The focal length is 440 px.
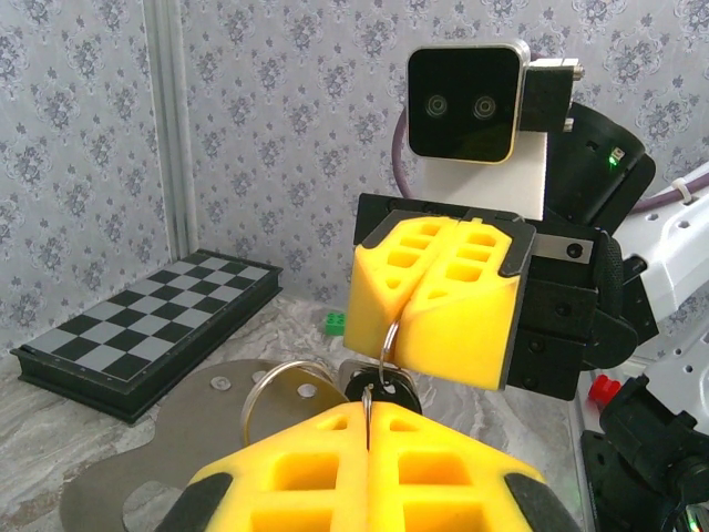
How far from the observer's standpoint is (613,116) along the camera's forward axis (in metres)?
0.589

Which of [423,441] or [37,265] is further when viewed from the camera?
[37,265]

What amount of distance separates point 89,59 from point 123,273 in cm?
34.8

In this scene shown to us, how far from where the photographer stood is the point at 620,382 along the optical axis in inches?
23.06

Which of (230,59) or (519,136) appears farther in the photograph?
(230,59)

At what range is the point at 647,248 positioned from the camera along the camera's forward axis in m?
0.266

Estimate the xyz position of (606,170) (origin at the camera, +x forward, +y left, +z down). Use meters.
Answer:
(0.222, -0.127, -0.050)

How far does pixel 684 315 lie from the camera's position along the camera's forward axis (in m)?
0.644

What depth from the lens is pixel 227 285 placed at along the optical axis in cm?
70.8

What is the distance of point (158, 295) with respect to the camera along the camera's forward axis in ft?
2.173

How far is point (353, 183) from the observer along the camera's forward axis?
740 millimetres

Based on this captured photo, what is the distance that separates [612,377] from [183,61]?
863 mm

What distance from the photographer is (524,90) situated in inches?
6.19

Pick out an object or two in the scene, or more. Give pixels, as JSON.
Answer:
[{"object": "keyring", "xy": [390, 336]}, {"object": "paler silver ring", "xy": [275, 390]}, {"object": "keys", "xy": [381, 390]}, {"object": "flat grey metal tag", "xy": [155, 454]}]

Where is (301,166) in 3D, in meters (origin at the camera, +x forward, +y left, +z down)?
(0.758, 0.101, -0.174)

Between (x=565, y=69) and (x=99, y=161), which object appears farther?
(x=99, y=161)

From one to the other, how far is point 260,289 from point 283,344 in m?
0.119

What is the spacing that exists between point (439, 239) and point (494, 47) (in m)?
0.072
